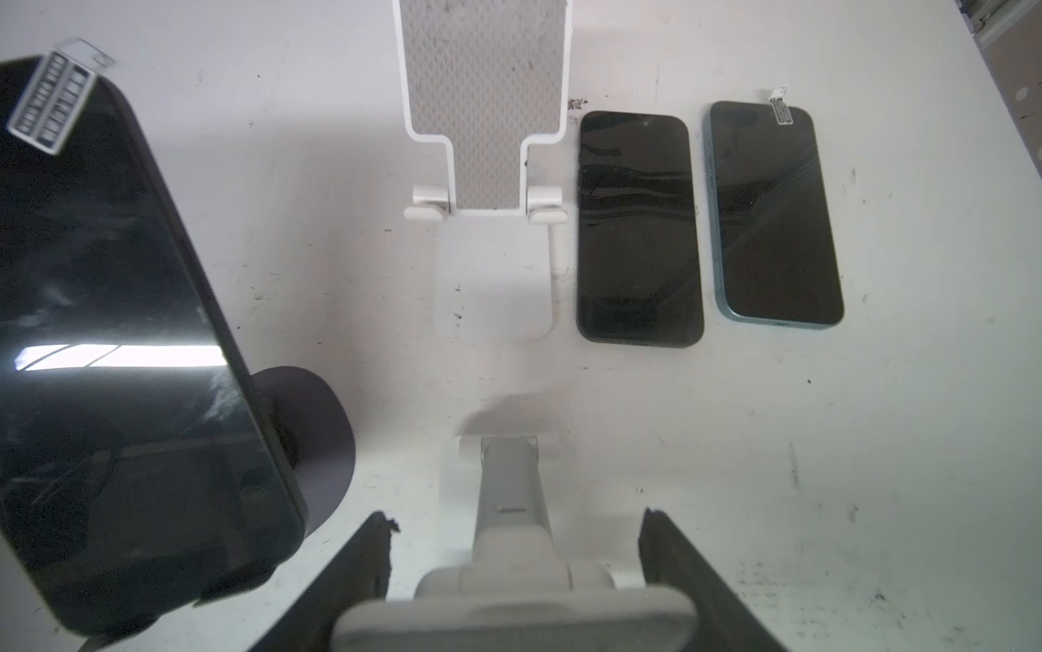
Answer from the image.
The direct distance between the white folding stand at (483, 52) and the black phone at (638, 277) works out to 5.2 inches.
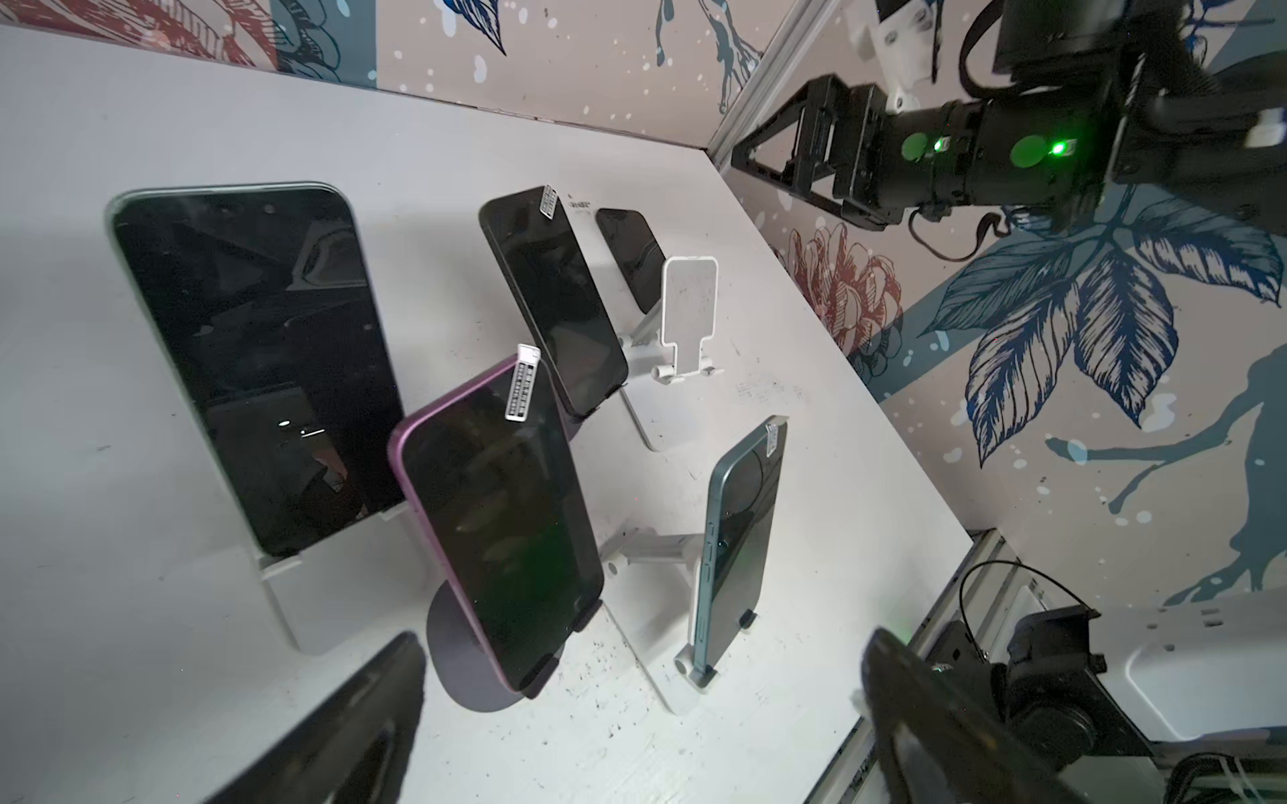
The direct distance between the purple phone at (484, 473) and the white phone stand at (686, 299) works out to 9.6 inches.
